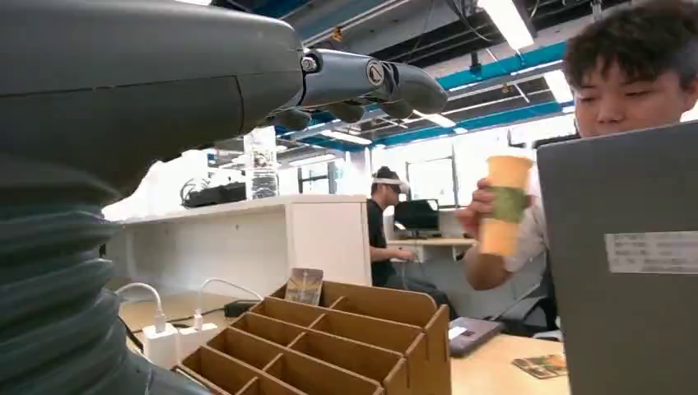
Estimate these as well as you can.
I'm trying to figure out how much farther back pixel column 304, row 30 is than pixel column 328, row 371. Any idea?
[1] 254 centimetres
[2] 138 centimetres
1
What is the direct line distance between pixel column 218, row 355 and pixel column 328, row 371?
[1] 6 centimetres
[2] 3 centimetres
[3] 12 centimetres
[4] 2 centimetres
3
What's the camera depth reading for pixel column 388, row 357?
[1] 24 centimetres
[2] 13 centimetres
1
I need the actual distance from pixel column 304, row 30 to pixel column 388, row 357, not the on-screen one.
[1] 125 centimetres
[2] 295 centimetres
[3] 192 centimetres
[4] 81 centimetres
2
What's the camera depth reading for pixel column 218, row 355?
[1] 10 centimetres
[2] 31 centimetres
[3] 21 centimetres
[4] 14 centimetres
2
